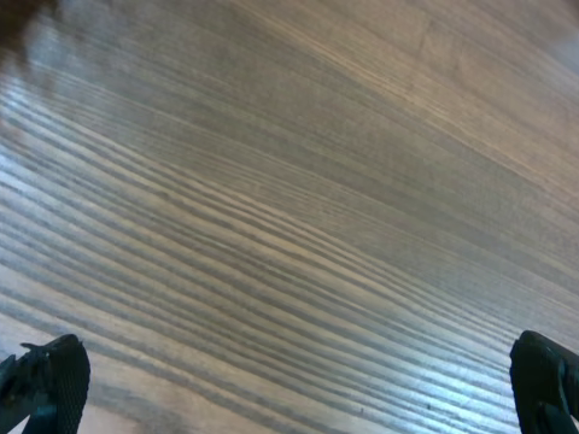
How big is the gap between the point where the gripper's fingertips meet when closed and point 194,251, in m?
0.138

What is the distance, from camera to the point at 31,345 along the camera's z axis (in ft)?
0.610

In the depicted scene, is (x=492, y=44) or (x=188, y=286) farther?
(x=492, y=44)

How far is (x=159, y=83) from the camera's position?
9.33 inches

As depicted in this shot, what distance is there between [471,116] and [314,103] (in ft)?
0.468

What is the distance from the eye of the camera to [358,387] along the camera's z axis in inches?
9.14

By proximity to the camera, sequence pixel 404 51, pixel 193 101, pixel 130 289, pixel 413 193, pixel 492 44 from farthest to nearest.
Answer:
pixel 492 44
pixel 404 51
pixel 413 193
pixel 193 101
pixel 130 289

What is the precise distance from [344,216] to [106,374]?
183mm

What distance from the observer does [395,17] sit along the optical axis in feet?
1.039

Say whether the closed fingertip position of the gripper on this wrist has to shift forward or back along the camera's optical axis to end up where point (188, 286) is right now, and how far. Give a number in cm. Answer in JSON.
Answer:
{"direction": "forward", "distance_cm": 12.0}

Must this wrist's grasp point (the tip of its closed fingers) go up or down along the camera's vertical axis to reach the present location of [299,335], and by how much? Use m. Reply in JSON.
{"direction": "down", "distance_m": 0.035}

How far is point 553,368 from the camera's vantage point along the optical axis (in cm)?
7.3

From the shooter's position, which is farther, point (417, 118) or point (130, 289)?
point (417, 118)

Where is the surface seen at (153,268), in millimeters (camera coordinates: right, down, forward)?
(-72, 27, 211)

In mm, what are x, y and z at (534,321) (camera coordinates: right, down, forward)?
(188, 80, 289)

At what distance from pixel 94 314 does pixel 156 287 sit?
31 mm

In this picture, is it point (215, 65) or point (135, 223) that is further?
point (215, 65)

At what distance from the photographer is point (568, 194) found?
1.106 feet

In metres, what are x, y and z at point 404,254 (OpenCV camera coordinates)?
(0.079, 0.026, 0.264)

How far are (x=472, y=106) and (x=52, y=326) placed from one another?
0.331m

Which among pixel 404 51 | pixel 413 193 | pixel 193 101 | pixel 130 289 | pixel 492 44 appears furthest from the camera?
pixel 492 44

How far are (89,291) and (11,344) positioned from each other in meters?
0.038

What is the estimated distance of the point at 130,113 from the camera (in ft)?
0.744

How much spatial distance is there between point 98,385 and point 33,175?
15.1cm

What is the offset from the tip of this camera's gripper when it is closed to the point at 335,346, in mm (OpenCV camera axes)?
(24, 44, 138)

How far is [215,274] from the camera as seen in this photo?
22.1 centimetres

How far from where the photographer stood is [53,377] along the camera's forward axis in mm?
80
